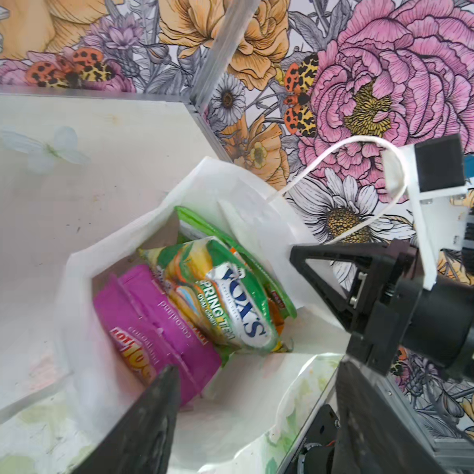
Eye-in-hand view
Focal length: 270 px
Measured left/right from the fingertips, the magenta pouch sits 9.9 cm to the left.
Along the tool axis, the magenta pouch sits beyond the tool tip by 12.0 cm.
